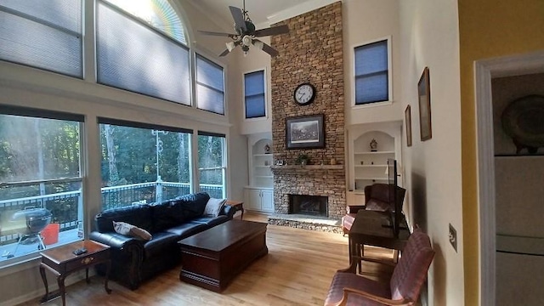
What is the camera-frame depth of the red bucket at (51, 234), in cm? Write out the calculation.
Edges: (50, 223), (50, 245)
True size across the line of sight ≈ 28.5 cm
Size in the image = 245 − 223 = 22 px
Focal length ≈ 230 px
Distance = focal length × true size ÷ size in the image = 230 × 28.5 ÷ 22 = 298.0 cm
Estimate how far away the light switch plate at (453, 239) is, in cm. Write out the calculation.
Edges: (449, 223), (455, 252)
True size across the line of sight ≈ 17.3 cm
Size in the image = √((455 − 449)² + (252 − 223)²) = 30 px
Distance = focal length × true size ÷ size in the image = 230 × 17.3 ÷ 30 = 132.6 cm
